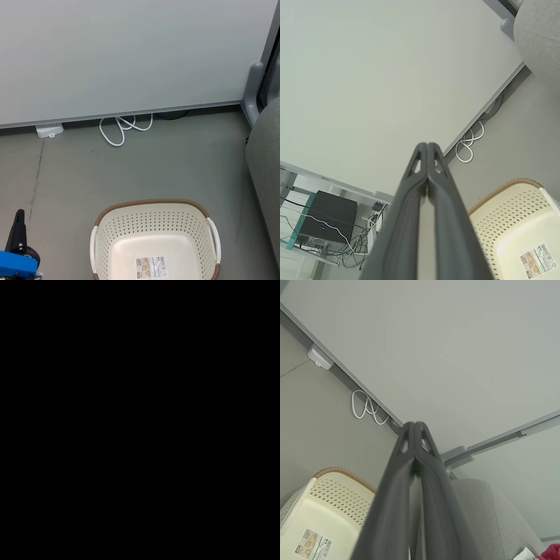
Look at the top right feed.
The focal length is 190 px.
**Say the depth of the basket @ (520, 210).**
approx. 48.2 cm

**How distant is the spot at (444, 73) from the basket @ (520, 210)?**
approx. 50.8 cm

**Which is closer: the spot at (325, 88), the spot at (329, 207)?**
the spot at (325, 88)

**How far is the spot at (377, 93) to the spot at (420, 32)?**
approx. 26.3 cm

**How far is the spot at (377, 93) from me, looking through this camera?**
approx. 71.8 cm

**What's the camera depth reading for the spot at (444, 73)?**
approx. 69.0 cm

